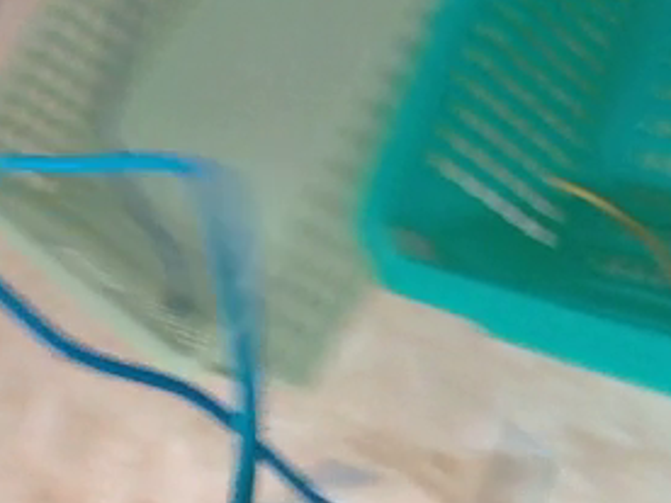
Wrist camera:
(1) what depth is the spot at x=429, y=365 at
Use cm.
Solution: It's about 42.8 cm away.
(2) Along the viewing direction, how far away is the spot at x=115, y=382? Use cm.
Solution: 52.3 cm.
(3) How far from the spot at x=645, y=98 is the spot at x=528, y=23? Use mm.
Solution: Around 71 mm, point to point.
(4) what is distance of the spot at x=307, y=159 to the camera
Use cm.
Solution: Around 50.2 cm.
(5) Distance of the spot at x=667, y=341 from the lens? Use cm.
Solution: Estimated at 27.3 cm.
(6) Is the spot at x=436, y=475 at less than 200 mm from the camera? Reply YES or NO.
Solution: NO
